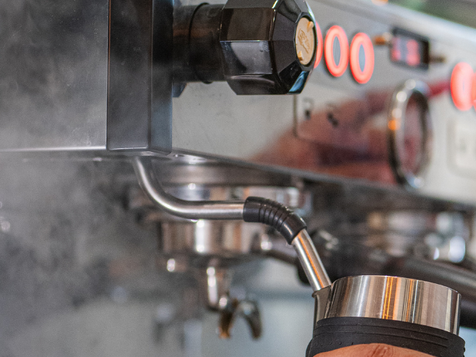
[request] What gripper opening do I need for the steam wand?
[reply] 0.6 in
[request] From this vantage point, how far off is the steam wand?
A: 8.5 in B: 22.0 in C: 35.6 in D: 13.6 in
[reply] C
